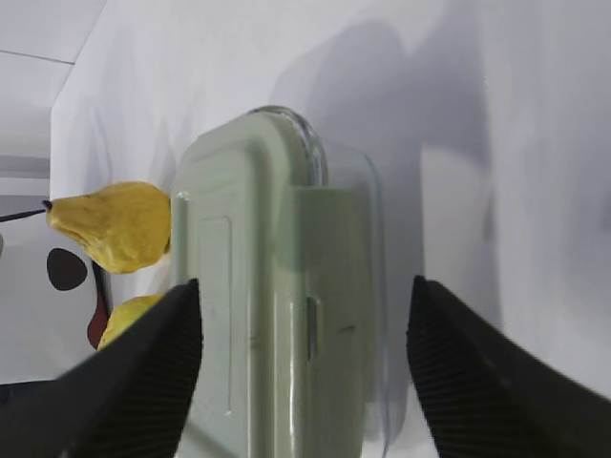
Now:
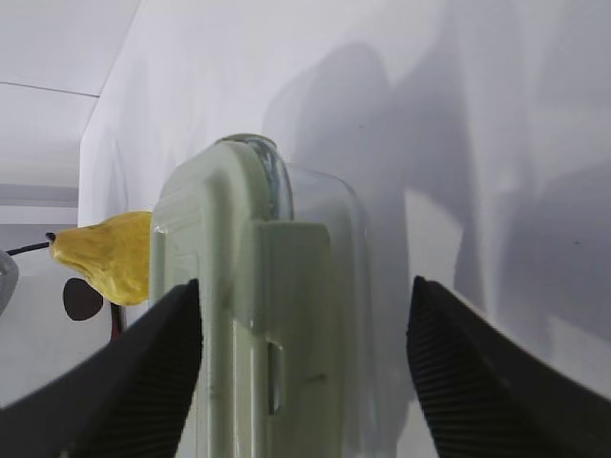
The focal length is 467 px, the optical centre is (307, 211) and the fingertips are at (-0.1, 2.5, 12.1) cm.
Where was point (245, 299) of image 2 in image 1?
[286, 258]
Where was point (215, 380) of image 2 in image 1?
[255, 331]
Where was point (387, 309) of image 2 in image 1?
[400, 269]
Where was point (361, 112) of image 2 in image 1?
[376, 85]
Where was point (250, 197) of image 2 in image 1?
[290, 164]
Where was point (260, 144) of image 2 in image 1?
[293, 117]
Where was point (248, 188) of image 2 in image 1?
[288, 156]
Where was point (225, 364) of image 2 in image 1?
[265, 317]
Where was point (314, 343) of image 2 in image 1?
[345, 298]
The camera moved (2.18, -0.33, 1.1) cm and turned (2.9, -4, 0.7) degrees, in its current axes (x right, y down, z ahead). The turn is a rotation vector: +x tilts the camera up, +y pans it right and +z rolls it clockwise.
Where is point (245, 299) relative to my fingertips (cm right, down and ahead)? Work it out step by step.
Same point in image 1: (286, 258)
Lens distortion: small
Without the rotation = (286, 258) rotated by (-2.9, 4, -0.7) degrees = (319, 282)
Shift in x = 319 − 245 = 74 px
Pixels from centre = 319 − 307 = 12 px
Depth = (focal length × move right − pixels from centre × move ahead) ÷ shift = (467 × 2.18 − 12 × 1.1) ÷ 74 = (1018.06 − 13.2) ÷ 74 = 1004.86 ÷ 74 = 13.6 cm
Right of the camera = (x − centre x) × depth ÷ focal length = (245 − 307) × 13.6 ÷ 467 = -1.8 cm
Down from the camera = (y − centre y) × depth ÷ focal length = (299 − 211) × 13.6 ÷ 467 = 2.6 cm
Offset = (right, down, depth) − fingertips = (-1.8, 2.6, 13.6) − (-0.1, 2.5, 12.1) = (-1.7, 0.1, 1.5) cm
Between the fingers? maybe
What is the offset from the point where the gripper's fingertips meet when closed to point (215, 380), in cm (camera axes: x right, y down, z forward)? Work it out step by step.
Same point in image 1: (255, 331)
Lens distortion: small
Without the rotation = (255, 331) rotated by (-2.9, 4, -0.7) degrees = (289, 356)
Shift in x = 289 − 215 = 74 px
Pixels from centre = 289 − 307 = -18 px
Depth = (focal length × move right − pixels from centre × move ahead) ÷ shift = (467 × 2.18 − (-18) × 1.1) ÷ 74 = (1018.06 − (-19.8)) ÷ 74 = 1037.86 ÷ 74 = 14.0 cm
Right of the camera = (x − centre x) × depth ÷ focal length = (215 − 307) × 14.0 ÷ 467 = -2.8 cm
Down from the camera = (y − centre y) × depth ÷ focal length = (380 − 211) × 14.0 ÷ 467 = 5.1 cm
Offset = (right, down, depth) − fingertips = (-2.8, 5.1, 14.0) − (-0.1, 2.5, 12.1) = (-2.7, 2.6, 1.9) cm
Between the fingers? no
